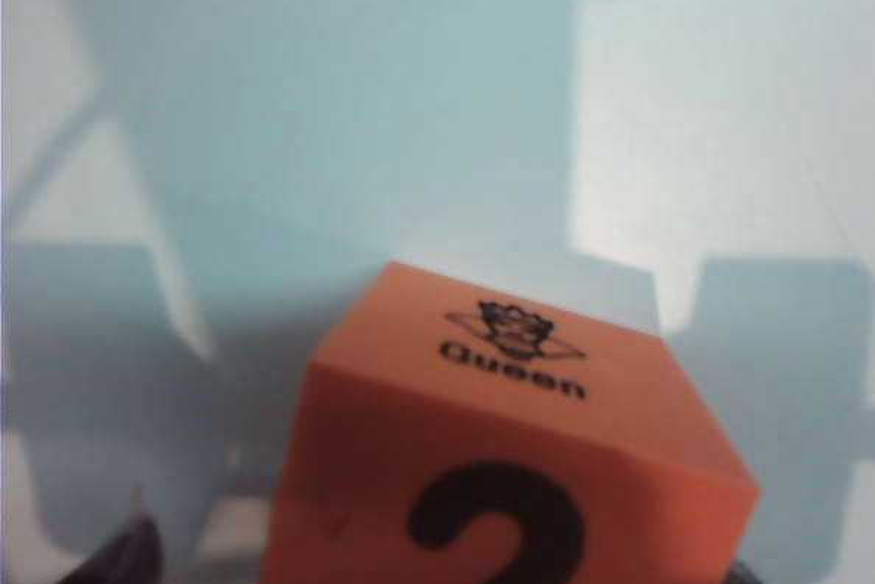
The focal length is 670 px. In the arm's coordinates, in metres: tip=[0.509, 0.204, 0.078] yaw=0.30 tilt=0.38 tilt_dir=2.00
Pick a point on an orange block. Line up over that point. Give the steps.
Orange block: pixel (508, 460)
Spot straight below the gripper: (417, 534)
Offset right in the picture ≈ 0.013 m
Offset up in the picture ≈ 0.021 m
Picture right, in the arm's axes = (cos(yaw), sin(yaw)) = (cos(0.30), sin(0.30)) = (0.955, 0.296)
Picture up, in the arm's axes = (-sin(yaw), cos(yaw)) = (-0.296, 0.955)
Move = offset right × picture right + offset up × picture up = 0.013 × (0.955, 0.296) + 0.021 × (-0.296, 0.955) = (0.006, 0.024) m
Target = tip + move = (0.509, 0.204) + (0.006, 0.024) = (0.515, 0.228) m
Length of the move = √(0.006² + 0.024²) = 0.025 m
Already lined up (within 0.02 m)? 0.025 ≥ 0.02, so no
